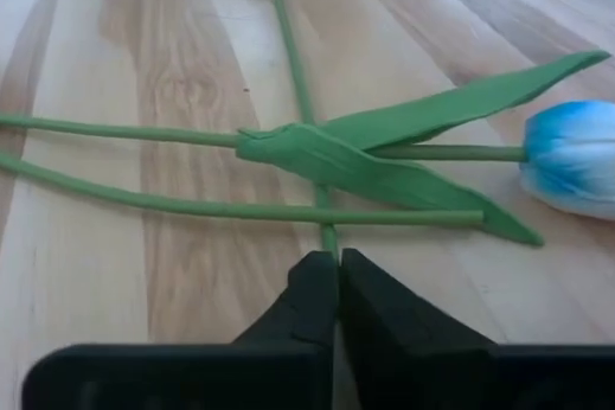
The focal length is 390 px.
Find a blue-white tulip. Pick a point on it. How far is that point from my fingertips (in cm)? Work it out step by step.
Where the fingertips would meet: at (337, 264), depth: about 10.9 cm
Blue-white tulip: at (600, 168), depth: about 11.4 cm
Ahead = object depth - fingertip depth = 11.4 - 10.9 = 0.5 cm
Right of the fingertips: about 7.9 cm
Down from the fingertips: about -2.7 cm
Distance = sqrt(ahead^2 + right^2 + down^2) = sqrt(0.5^2 + 7.9^2 + (-2.7)^2) = 8.4 cm
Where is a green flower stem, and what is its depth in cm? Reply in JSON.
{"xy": [289, 213], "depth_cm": 12.1}
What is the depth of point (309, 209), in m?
0.12
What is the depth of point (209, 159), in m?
0.14
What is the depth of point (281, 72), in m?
0.18
